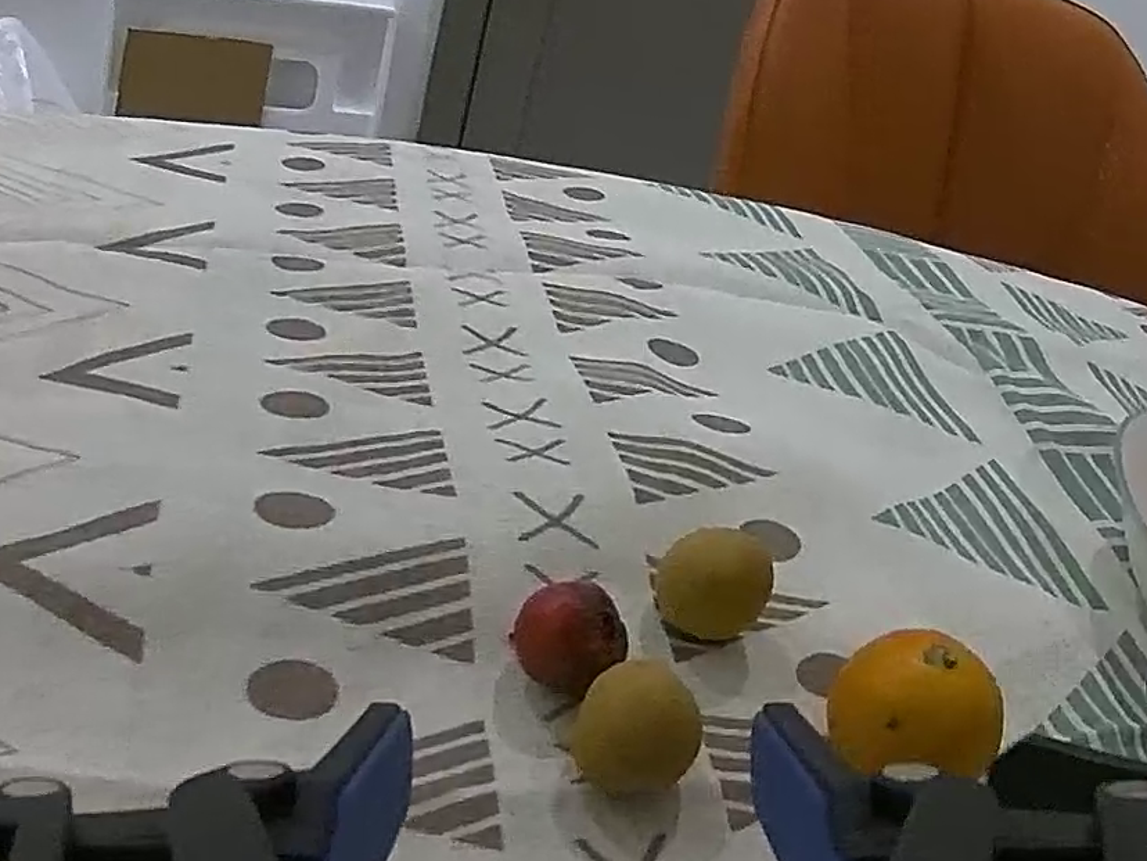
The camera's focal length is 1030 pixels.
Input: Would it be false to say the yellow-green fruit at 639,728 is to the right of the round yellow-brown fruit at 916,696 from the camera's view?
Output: yes
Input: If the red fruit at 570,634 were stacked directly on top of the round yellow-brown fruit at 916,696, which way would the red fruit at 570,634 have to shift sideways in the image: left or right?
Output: right
